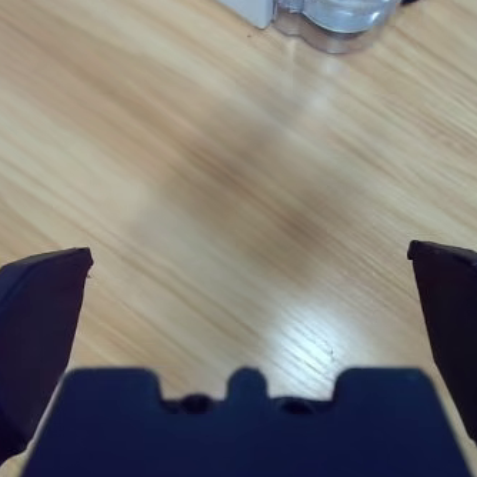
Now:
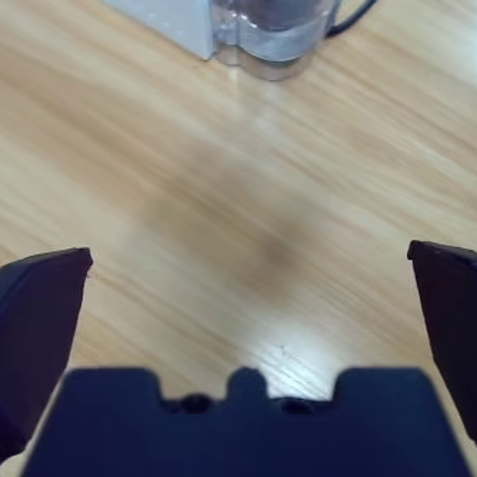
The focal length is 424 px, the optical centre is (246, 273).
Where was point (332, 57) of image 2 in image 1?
[405, 29]
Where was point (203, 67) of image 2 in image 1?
[258, 37]
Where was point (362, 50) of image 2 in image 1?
[440, 21]
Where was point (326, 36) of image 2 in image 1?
[400, 4]
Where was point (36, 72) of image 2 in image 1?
[75, 39]
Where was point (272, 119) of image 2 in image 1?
[332, 99]
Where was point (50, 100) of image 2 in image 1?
[90, 72]
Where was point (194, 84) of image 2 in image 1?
[247, 57]
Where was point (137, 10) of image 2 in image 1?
out of view
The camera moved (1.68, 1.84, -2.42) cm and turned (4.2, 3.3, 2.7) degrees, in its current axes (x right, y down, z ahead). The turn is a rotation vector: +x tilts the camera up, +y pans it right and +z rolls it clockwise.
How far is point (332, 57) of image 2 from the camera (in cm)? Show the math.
In image 1: (405, 29)
Lens distortion: small
With the camera's turn undone = (405, 29) rotated by (-4.2, -3.3, -2.7) degrees = (362, 67)
Parallax in x = 362 − 332 = 30 px
Pixels from centre = 362 − 246 = 116 px
Depth = (focal length × move right − pixels from centre × move ahead) / parallax = (424 × 1.68 − 116 × (-2.42)) / 30 = (712.32 − (-280.72)) / 30 = 993.04 / 30 = 33.1 cm
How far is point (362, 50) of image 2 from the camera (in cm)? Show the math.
In image 1: (440, 21)
Lens distortion: small
With the camera's turn undone = (440, 21) rotated by (-4.2, -3.3, -2.7) degrees = (394, 59)
Parallax in x = 394 − 362 = 32 px
Pixels from centre = 394 − 246 = 148 px
Depth = (focal length × move right − pixels from centre × move ahead) / parallax = (424 × 1.68 − 148 × (-2.42)) / 32 = (712.32 − (-358.16)) / 32 = 1070.48 / 32 = 33.5 cm
